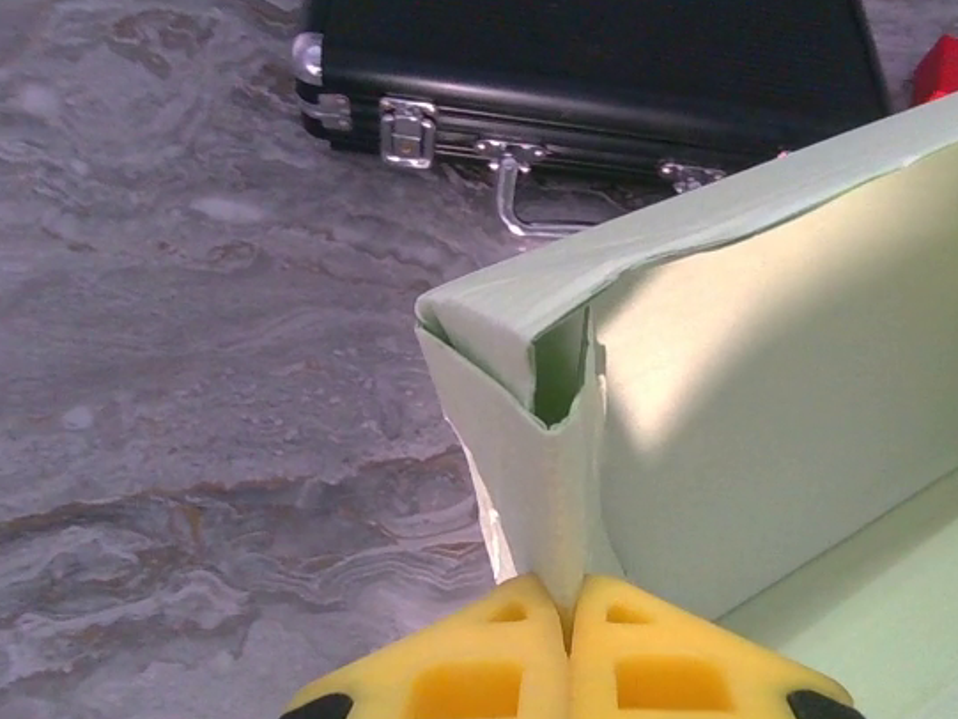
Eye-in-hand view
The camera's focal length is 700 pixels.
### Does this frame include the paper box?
yes

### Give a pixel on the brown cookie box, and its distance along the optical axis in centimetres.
brown cookie box not found

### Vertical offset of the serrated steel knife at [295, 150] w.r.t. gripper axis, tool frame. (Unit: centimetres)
can't see any serrated steel knife

